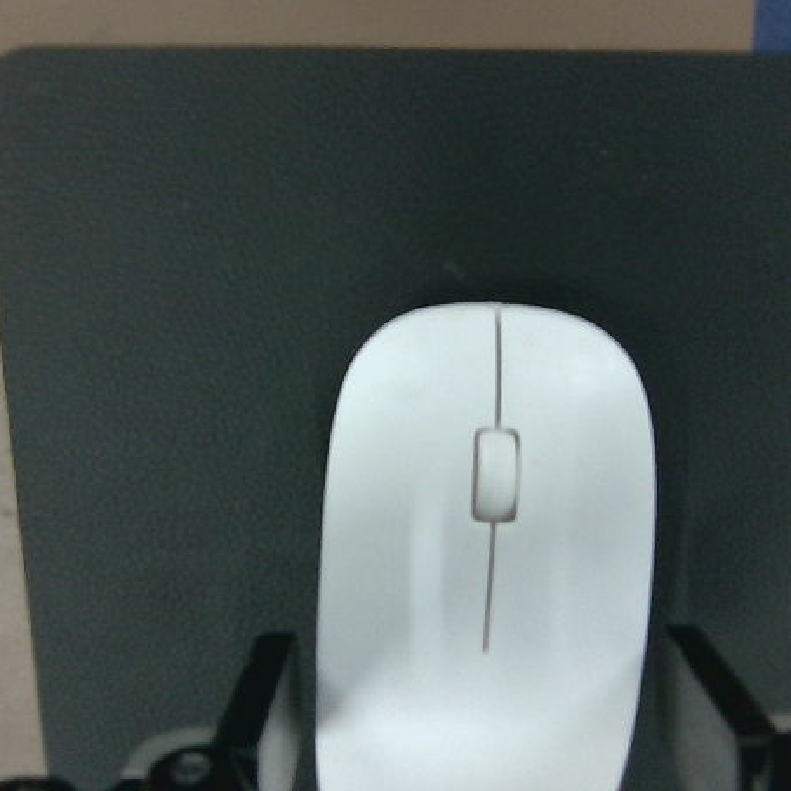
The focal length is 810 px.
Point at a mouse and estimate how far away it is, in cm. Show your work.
Position in the image: (487, 543)
Opposite edges: (320, 546), (652, 546)
Span in the image = 652 - 320 = 332 px
Physical span ≈ 5.7 cm
Distance from the camera = focal length × physical span / span in the image = 810 × 5.7 / 332 = 13.9 cm
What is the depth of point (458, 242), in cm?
14.8
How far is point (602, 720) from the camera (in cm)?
14.6
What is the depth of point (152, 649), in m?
0.163
